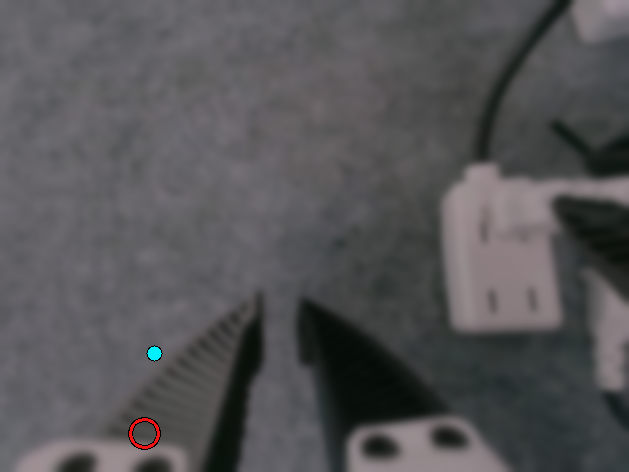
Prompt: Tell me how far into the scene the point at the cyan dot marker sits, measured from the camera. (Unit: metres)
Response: I'd say 0.152 m.

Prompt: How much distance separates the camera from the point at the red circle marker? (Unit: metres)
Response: It's roughly 0.071 m from the lens.

